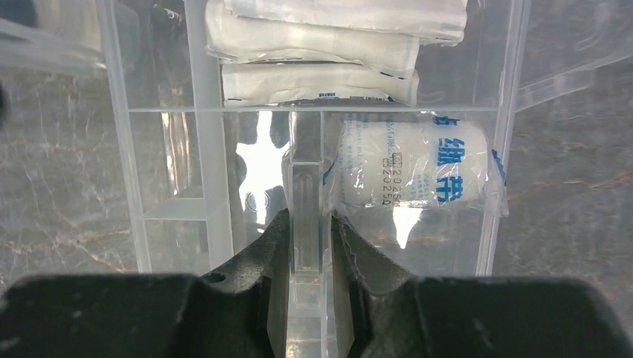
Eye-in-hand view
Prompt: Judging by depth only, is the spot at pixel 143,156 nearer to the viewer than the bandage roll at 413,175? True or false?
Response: False.

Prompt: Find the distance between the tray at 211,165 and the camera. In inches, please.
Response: It's roughly 8.5 inches from the lens.

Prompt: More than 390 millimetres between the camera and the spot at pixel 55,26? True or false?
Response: False.

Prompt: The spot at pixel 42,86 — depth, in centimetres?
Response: Close to 18.8 centimetres.

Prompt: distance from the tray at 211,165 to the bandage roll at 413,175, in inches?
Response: It's about 5.5 inches.

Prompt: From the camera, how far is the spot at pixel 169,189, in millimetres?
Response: It's 214 millimetres away.

